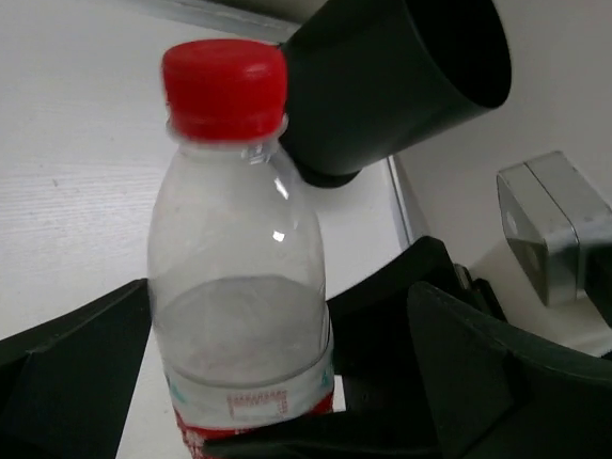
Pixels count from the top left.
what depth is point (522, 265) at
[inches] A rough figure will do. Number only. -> 7
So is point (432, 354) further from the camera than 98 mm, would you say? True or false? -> true
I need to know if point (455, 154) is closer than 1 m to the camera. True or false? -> true
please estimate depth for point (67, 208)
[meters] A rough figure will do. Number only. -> 0.40
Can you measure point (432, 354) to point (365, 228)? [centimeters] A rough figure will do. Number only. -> 55
